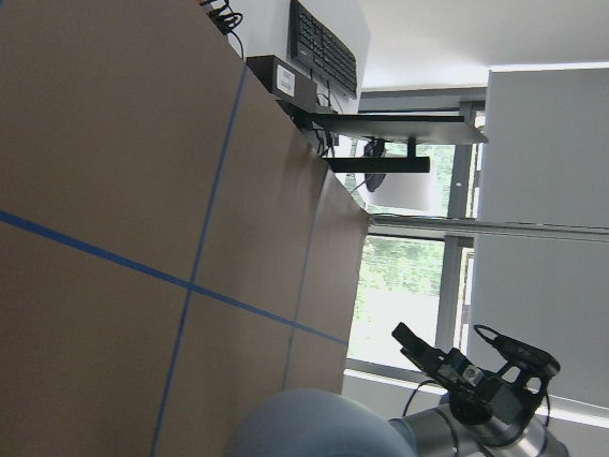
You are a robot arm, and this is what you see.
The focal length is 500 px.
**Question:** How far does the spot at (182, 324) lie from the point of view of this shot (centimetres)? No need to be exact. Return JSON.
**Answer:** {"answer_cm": 77}

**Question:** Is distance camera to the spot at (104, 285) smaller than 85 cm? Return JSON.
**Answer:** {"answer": true}

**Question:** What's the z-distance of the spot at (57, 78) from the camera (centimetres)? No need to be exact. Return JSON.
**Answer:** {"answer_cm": 54}

